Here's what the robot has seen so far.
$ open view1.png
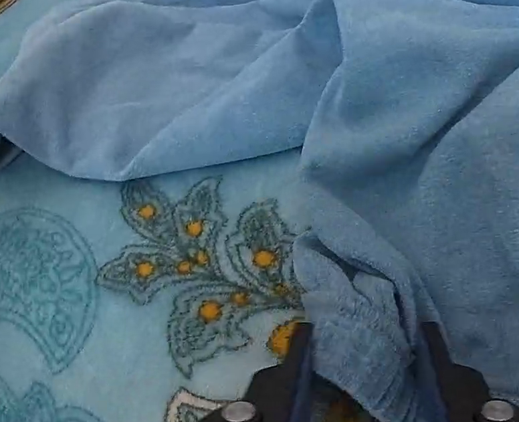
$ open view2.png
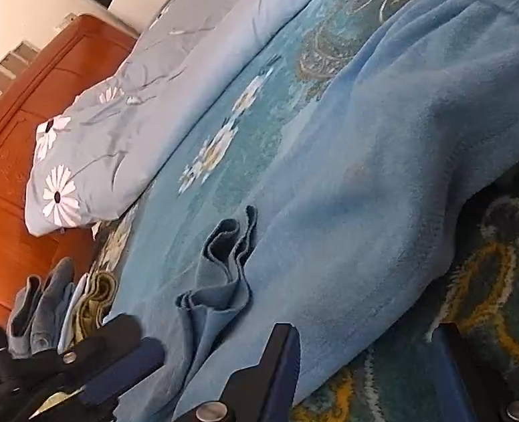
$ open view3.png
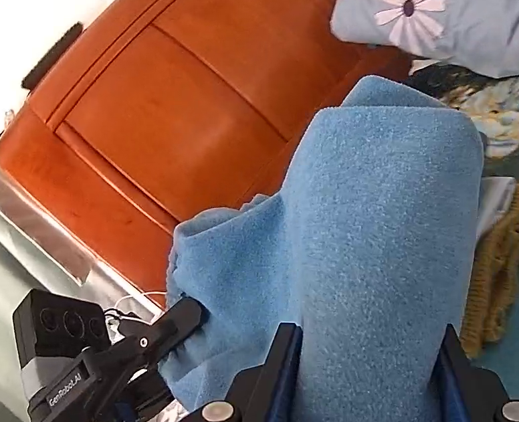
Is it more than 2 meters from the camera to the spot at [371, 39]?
No
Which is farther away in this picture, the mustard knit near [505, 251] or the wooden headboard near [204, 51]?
wooden headboard
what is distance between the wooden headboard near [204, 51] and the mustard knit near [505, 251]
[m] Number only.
0.678
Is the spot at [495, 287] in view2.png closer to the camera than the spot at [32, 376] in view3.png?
Yes
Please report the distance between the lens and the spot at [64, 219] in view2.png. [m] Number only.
1.014
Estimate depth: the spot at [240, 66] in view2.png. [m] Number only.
0.649
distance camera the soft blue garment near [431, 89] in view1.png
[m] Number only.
0.119
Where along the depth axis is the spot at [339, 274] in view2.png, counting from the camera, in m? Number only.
0.138
